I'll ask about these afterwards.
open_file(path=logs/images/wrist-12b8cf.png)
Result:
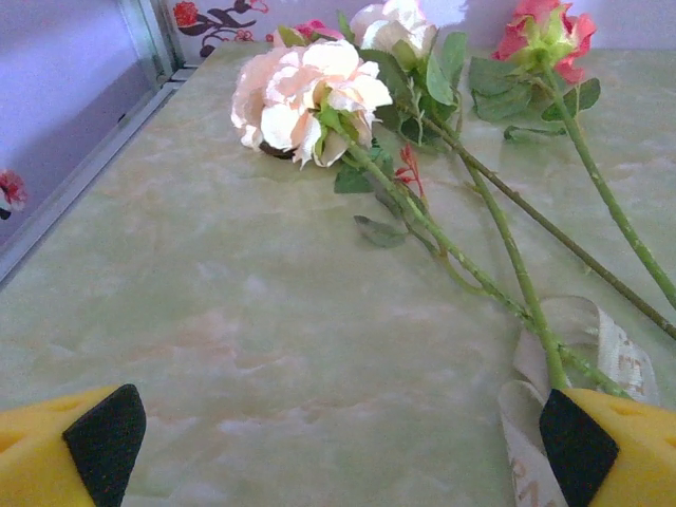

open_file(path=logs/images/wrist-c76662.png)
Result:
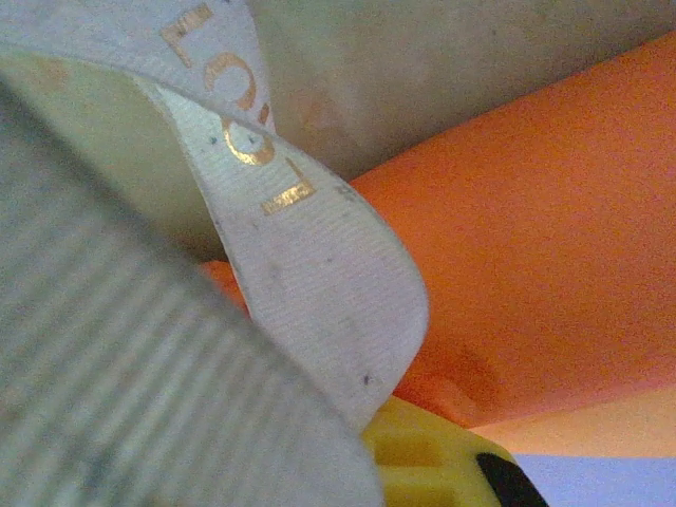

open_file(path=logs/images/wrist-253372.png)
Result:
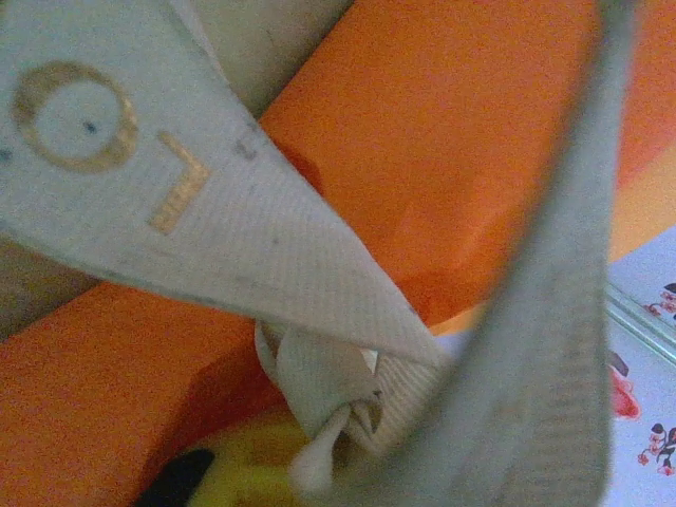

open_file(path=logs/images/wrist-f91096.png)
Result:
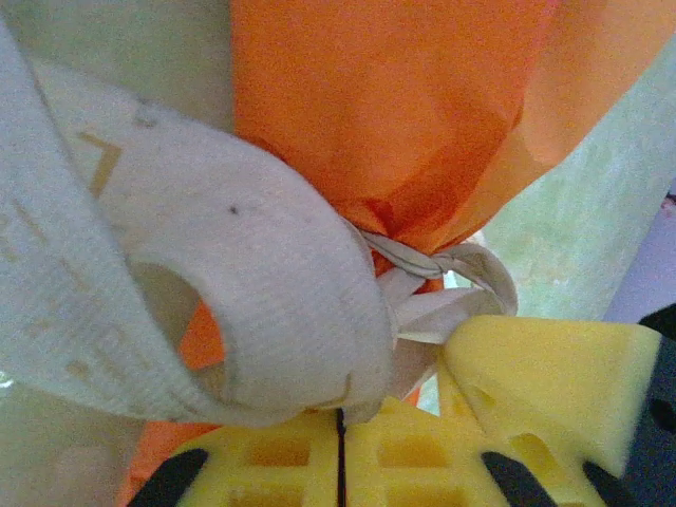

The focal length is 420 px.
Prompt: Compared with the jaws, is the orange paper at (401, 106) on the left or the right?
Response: Hmm, right.

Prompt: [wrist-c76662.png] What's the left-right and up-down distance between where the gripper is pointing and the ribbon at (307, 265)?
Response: It needs 0.6 cm to the left and 3.7 cm up.

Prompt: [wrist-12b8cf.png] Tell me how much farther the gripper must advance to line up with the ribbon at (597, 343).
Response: Approx. 7.0 cm.

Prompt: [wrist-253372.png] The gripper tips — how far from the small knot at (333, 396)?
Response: 2.6 cm in a straight line.

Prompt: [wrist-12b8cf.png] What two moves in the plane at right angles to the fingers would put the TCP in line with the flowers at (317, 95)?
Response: It needs 1.6 cm to the left and 3.7 cm up.

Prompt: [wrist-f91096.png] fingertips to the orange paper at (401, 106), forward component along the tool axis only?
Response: Close to 2.0 cm.

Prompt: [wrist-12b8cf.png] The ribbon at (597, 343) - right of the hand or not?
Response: yep

